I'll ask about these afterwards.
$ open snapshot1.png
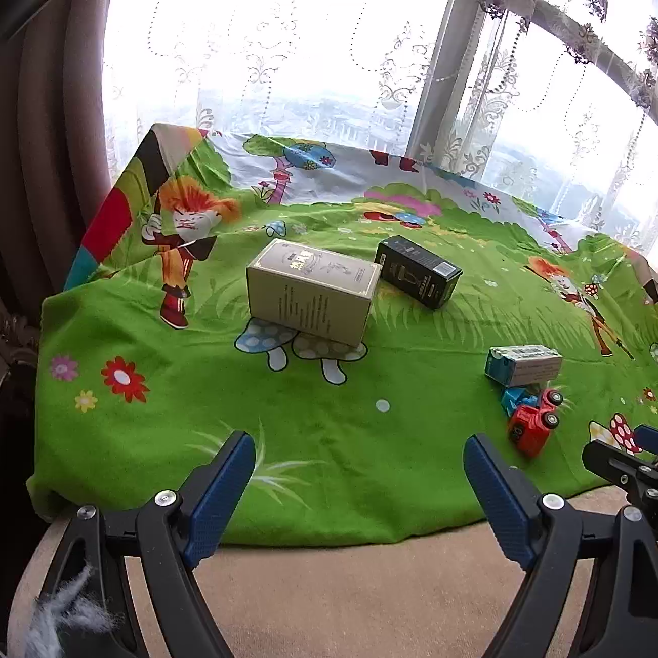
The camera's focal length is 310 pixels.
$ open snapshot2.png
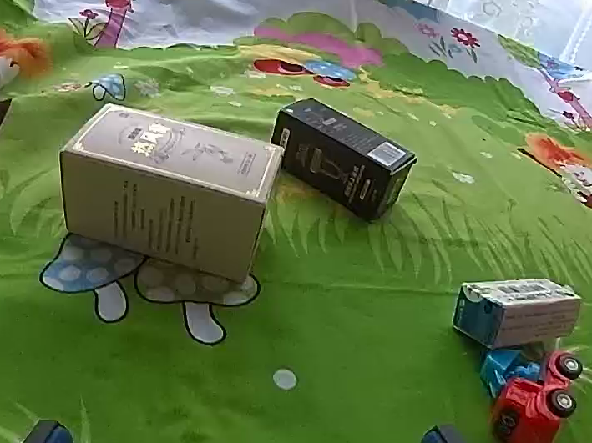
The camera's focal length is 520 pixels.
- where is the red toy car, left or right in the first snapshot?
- Right.
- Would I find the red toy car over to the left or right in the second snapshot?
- Right.
